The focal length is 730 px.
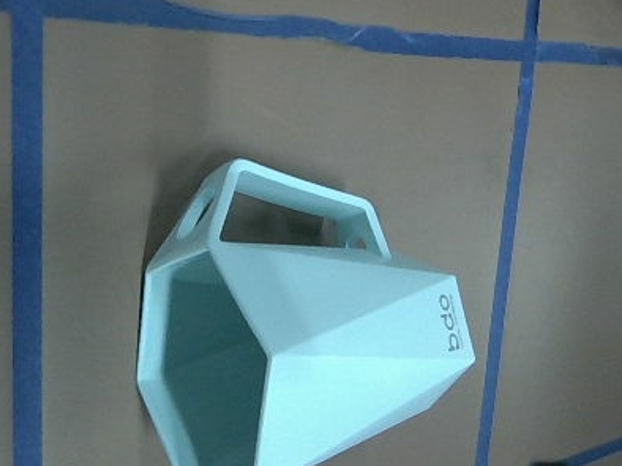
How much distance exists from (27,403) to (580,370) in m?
0.328

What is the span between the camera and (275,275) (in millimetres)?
231

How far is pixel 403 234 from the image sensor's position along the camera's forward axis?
339 mm

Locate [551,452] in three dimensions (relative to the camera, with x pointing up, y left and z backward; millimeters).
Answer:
(-129, -141, -448)

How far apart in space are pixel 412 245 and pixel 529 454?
16.9 cm

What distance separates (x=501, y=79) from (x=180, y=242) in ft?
0.628

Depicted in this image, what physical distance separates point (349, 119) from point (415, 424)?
159 mm

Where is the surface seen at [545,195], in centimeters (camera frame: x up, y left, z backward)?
(2.0, -12.2, -39.7)

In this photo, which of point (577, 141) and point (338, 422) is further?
point (577, 141)

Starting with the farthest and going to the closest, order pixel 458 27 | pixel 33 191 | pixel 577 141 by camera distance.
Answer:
pixel 577 141, pixel 458 27, pixel 33 191

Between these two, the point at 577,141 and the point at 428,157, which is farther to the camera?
the point at 577,141

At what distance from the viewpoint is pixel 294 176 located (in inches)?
11.62

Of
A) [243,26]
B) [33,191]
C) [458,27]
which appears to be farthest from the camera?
[458,27]

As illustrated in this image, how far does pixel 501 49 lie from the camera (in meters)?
0.354

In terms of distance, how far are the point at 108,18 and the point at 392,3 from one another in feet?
0.415

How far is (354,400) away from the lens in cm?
23.5

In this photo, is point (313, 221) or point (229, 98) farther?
point (313, 221)

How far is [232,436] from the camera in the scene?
260 millimetres

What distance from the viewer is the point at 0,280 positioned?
231 millimetres

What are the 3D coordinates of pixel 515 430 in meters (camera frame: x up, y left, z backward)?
(-0.110, -0.113, -0.421)

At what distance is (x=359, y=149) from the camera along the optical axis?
0.313 meters

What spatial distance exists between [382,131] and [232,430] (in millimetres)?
140

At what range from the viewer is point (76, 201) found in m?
0.241
